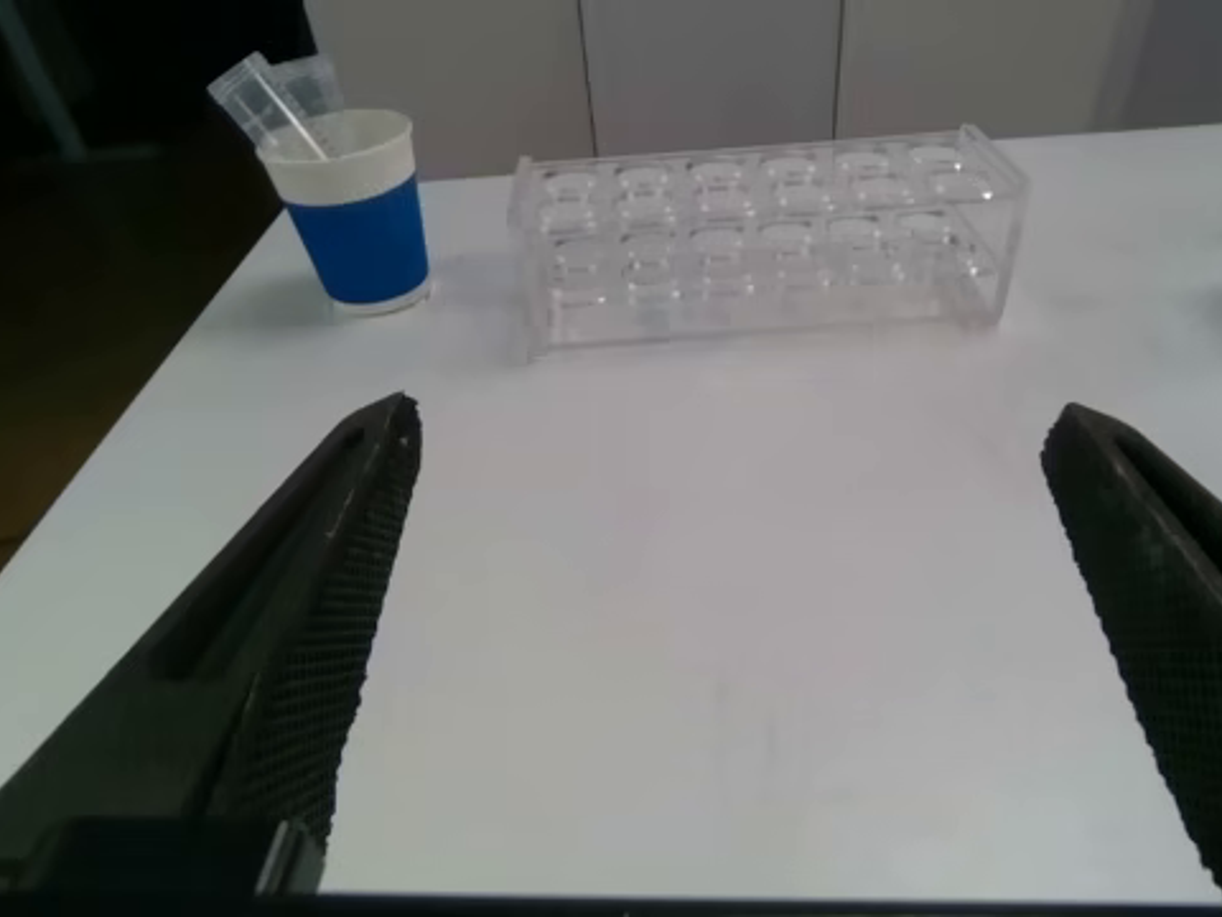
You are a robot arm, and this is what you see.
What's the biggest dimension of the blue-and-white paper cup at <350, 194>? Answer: roughly 10.6 cm
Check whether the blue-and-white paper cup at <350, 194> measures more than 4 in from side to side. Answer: nope
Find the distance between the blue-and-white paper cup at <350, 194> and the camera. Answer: roughly 40.9 cm
